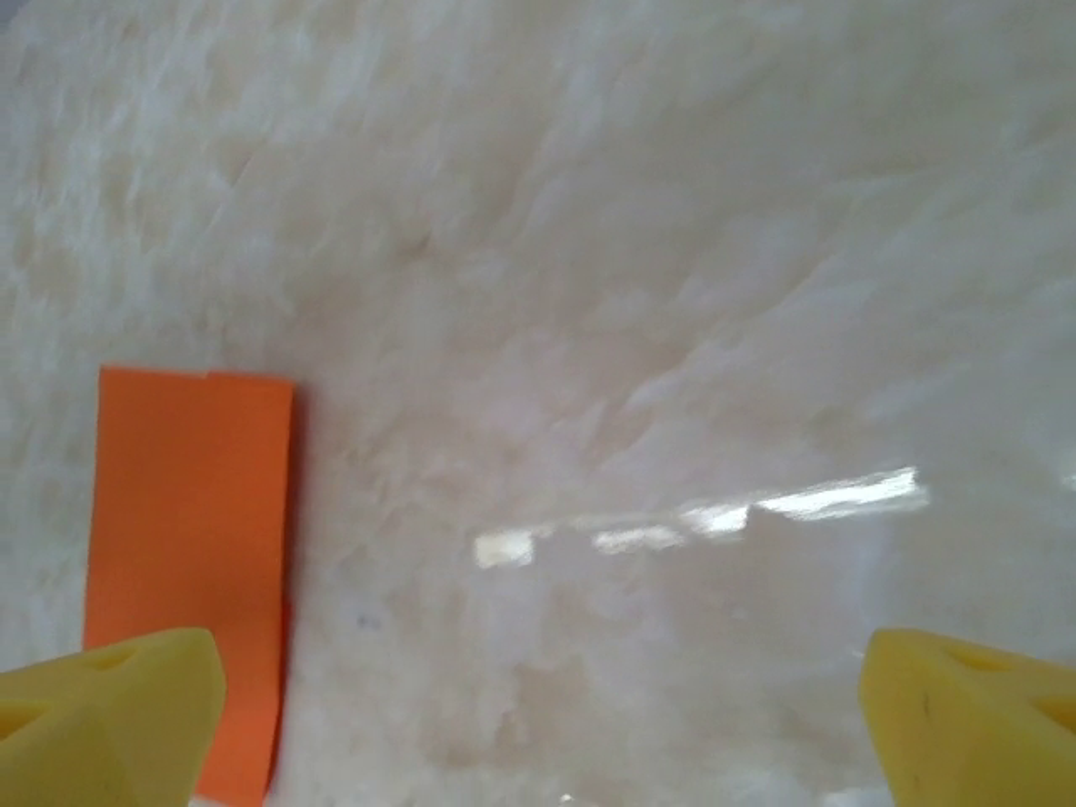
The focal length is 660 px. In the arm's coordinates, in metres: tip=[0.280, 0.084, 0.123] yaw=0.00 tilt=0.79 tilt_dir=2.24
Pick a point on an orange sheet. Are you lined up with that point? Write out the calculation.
Orange sheet: at (192, 446)
Spot straight below the gripper: (745, 580)
Gap right in the picture ≈ -0.240 m
Gap up in the picture ≈ 0.048 m
Picture right, in the arm's axes = (cos(yaw), sin(yaw)) = (cos(0.00), sin(0.00)) = (1.000, 0.000)
Picture up, in the arm's axes = (-sin(yaw), cos(yaw)) = (0.000, 1.000)
Move = gap right · picture right + gap up · picture up = -0.240 · (1.000, 0.000) + 0.048 · (0.000, 1.000) = (-0.240, 0.048) m
Goal = tip + move = (0.280, 0.084) + (-0.240, 0.048) = (0.040, 0.132) m
Length of the move = √((-0.240)² + 0.048²) = 0.245 m
Lined up (within 0.02 m)? 0.245 ≥ 0.02, so no
